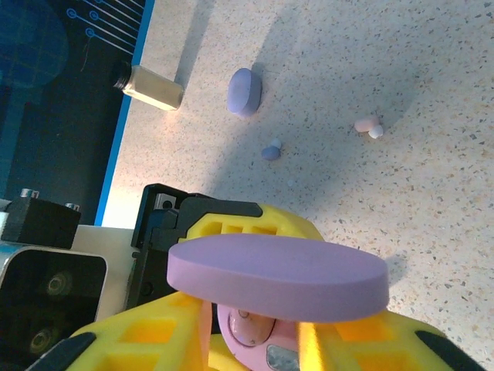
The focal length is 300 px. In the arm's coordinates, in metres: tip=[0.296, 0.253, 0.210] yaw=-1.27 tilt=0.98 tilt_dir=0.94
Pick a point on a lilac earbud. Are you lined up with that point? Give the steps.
Lilac earbud: pixel (251, 328)
Going straight down, the gripper lands at: (418, 281)
Offset right in the image ≈ -0.004 m
Offset up in the image ≈ -0.009 m
Image right, in the arm's axes = (cos(yaw), sin(yaw)) = (cos(-1.27), sin(-1.27)) = (0.296, -0.955)
Image up, in the arm's axes = (-sin(yaw), cos(yaw)) = (0.955, 0.296)
Move = offset right × image right + offset up × image up = -0.004 × (0.296, -0.955) + (-0.009) × (0.955, 0.296) = (-0.010, 0.001) m
New position = tip + move = (0.296, 0.253) + (-0.010, 0.001) = (0.286, 0.254) m
Length of the move = √((-0.010)² + 0.001²) = 0.010 m
Lined up (within 0.02 m)? 0.010 < 0.02, so yes
